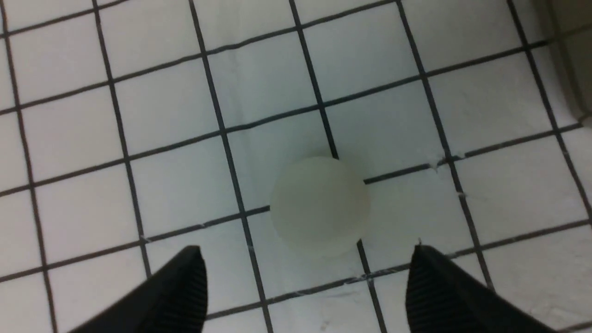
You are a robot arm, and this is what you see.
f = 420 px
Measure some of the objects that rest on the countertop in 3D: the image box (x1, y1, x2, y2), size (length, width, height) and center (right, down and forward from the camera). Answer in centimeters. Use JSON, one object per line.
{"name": "white round object", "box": [271, 157, 370, 258], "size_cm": [4.0, 4.0, 1.7], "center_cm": [1.0, 1.8, 17.8]}

